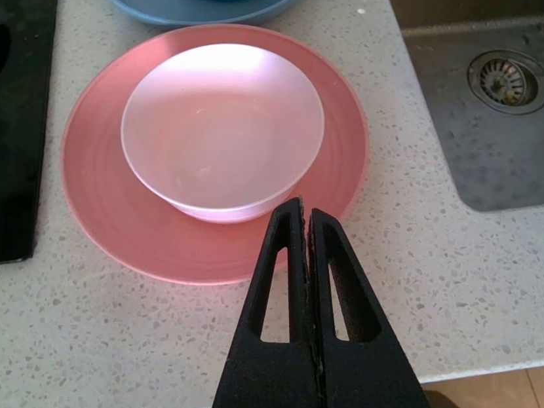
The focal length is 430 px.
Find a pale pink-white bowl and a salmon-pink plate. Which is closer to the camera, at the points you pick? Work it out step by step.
Pale pink-white bowl: pixel (223, 131), depth ≈ 28.4 cm
Salmon-pink plate: pixel (134, 229), depth ≈ 25.5 cm
Compare the depths: 25.5 < 28.4
Answer: salmon-pink plate
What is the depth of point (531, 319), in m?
0.250
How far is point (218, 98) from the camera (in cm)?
29.0
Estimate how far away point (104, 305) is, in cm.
26.0
